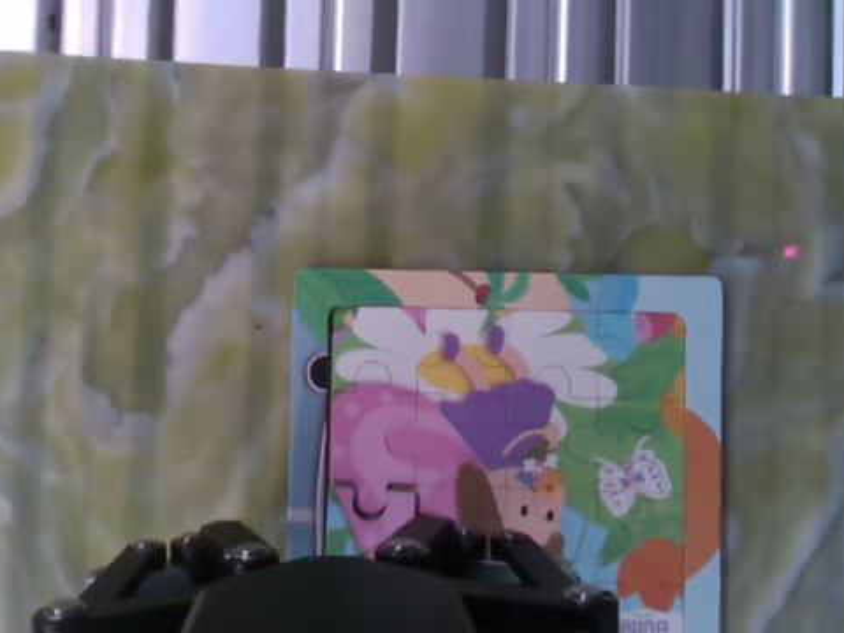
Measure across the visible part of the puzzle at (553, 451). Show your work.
True size ≈ 13.6 cm
Endpoints: (320, 446), (719, 455)
Apparent size = sqrt((719 - 320)^2 + (455 - 446)^2) = 399 px
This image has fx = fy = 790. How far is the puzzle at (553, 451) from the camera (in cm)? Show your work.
Distance = focal length * true size / apparent size = 790 * 13.6 / 399 = 26.9 cm
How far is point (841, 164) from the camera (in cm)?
27.8
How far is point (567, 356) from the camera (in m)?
0.271
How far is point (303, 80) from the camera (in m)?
0.281
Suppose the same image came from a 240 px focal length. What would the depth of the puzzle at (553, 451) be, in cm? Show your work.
Distance = focal length * true size / apparent size = 240 * 13.6 / 399 = 8.2 cm
